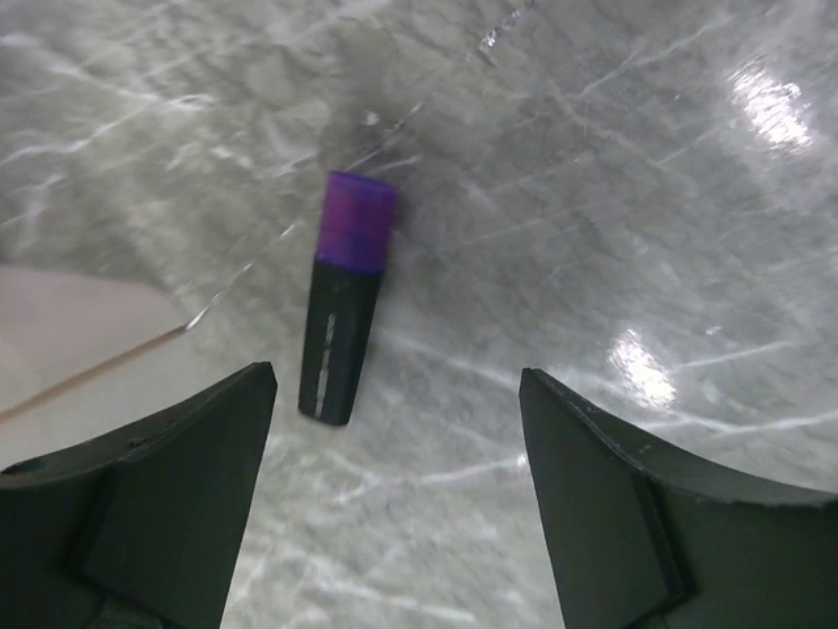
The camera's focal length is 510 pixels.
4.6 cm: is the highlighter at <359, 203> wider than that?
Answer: no
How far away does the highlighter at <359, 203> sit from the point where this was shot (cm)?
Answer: ~18.1 cm
